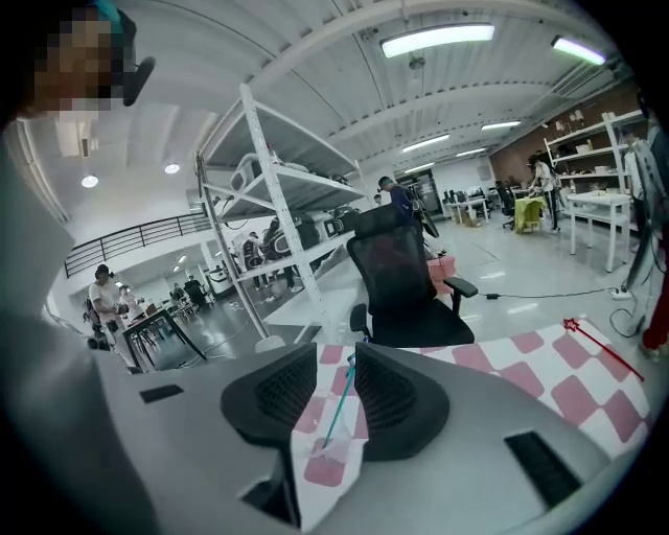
Depth of the spot at (394, 247) from the viewer?
~0.98 m

From where this photo was taken, how far away is the spot at (303, 298)?
~1.24 m

Estimate depth: the spot at (416, 172).
~4.40 m

Roughly how far is the spot at (436, 328) from the spot at (303, 298) in the actual scene?
~0.95 m

